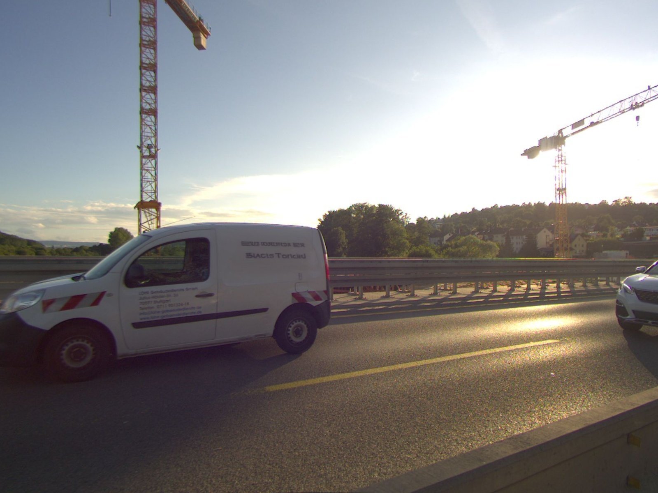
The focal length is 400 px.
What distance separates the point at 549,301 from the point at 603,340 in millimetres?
5193

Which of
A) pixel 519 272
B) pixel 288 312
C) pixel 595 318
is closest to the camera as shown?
pixel 288 312

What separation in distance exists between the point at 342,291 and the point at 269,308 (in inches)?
47.5

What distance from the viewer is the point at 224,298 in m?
5.20

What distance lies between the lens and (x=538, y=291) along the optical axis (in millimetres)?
14570

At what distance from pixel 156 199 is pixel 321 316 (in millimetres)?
44366

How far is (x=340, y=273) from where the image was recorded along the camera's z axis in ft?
20.2

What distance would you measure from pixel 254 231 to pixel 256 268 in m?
0.55

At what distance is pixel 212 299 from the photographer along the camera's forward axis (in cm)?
513

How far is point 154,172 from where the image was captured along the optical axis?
150 ft

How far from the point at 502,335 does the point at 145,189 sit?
46.7 metres

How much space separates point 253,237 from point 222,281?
29.0 inches

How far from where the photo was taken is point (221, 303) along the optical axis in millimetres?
5127

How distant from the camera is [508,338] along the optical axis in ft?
22.5

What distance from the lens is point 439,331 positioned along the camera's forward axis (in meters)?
7.31

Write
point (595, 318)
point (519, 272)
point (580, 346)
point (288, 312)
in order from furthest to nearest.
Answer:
point (519, 272)
point (595, 318)
point (580, 346)
point (288, 312)

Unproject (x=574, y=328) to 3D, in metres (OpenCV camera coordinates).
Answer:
(4.72, 1.51, 7.81)

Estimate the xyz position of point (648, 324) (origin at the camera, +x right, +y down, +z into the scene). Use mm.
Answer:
(6476, 1520, 8264)

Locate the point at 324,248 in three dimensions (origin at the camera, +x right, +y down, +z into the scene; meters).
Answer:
(-0.07, 0.03, 6.09)

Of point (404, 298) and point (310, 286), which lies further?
point (404, 298)

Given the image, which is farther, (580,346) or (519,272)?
(519,272)

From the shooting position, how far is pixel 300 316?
5813mm

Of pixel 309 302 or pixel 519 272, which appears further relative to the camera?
pixel 519 272
